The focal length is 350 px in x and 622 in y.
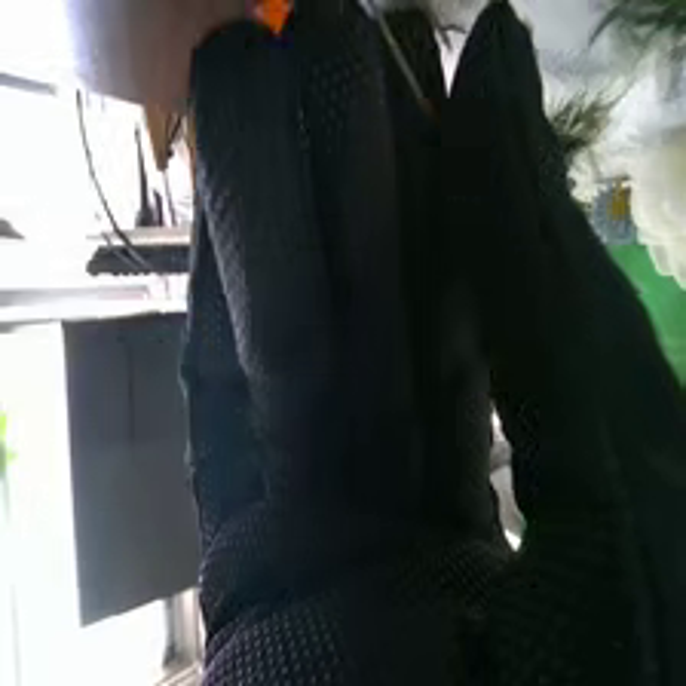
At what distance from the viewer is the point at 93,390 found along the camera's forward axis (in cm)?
69.3

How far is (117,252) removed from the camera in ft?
2.027

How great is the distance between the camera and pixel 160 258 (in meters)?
0.648

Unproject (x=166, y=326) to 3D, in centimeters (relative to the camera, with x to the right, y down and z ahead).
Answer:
(-38.2, -1.7, 73.4)

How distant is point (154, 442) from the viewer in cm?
72.0

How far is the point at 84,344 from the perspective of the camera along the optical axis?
2.260ft

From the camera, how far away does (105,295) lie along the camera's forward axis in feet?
2.177

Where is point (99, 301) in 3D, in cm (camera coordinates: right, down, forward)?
(-47.6, -4.2, 66.1)

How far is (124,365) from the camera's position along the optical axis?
709 millimetres

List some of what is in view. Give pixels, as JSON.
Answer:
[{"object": "white flower", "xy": [663, 200]}]

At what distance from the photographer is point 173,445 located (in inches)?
28.71
